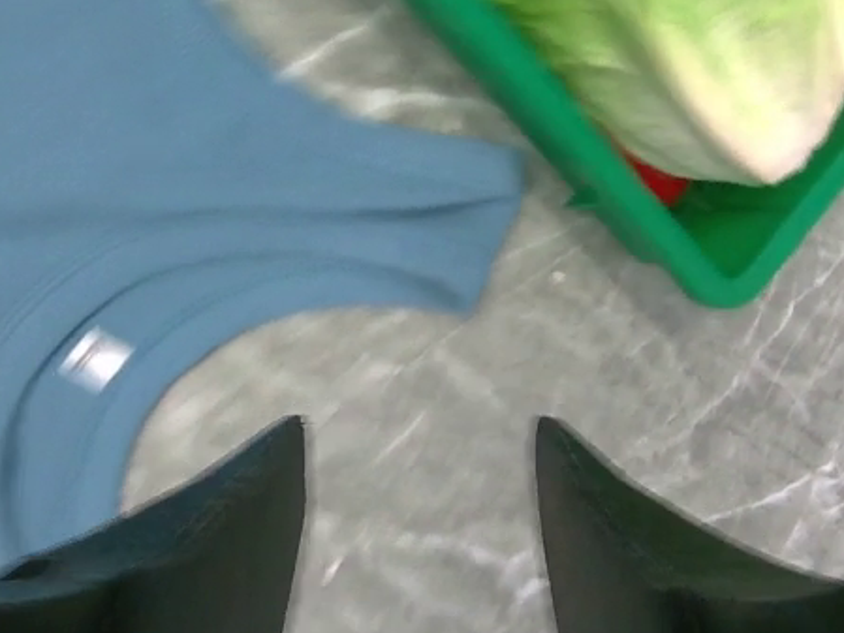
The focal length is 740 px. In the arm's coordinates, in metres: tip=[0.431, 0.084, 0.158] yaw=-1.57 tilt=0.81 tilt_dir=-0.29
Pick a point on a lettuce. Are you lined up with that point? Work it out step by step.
Lettuce: at (675, 8)
Where the gripper would land if lowered straight down: (326, 348)
Gap right in the image ≈ 0.089 m
Gap up in the image ≈ 0.106 m
Image right, in the arm's axes = (cos(yaw), sin(yaw)) = (cos(-1.57), sin(-1.57)) = (0.001, -1.000)
Image up, in the arm's axes = (-sin(yaw), cos(yaw)) = (1.000, 0.001)
Move = gap right · image right + gap up · image up = 0.089 · (0.001, -1.000) + 0.106 · (1.000, 0.001) = (0.106, -0.089) m
Goal = tip + move = (0.431, 0.084) + (0.106, -0.089) = (0.537, -0.005) m
Distance to move = √(0.106² + (-0.089)²) = 0.138 m
Lined up (within 0.02 m)? 0.138 ≥ 0.02, so no
